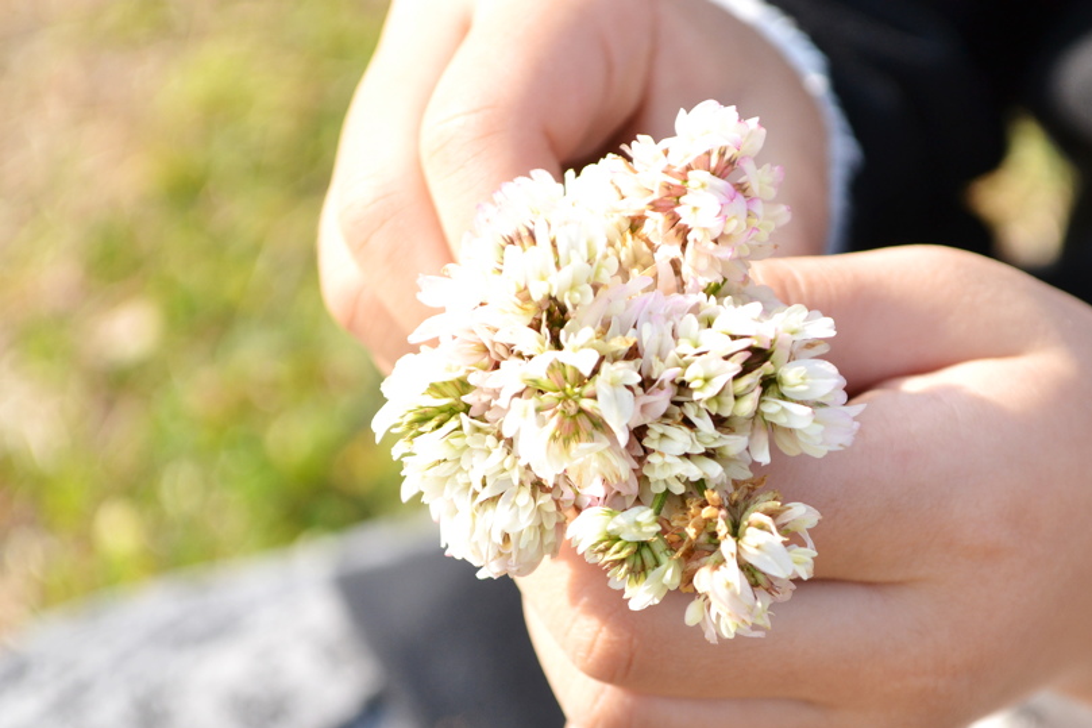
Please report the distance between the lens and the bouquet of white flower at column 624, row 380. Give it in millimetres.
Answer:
around 200 mm
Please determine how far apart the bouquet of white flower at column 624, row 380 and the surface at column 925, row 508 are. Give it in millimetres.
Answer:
around 64 mm
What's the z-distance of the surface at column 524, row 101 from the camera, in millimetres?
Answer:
around 258 mm
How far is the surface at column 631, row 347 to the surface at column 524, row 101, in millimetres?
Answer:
around 72 mm
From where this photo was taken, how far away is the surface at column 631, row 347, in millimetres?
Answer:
around 203 mm
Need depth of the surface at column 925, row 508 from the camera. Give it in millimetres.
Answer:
around 245 mm
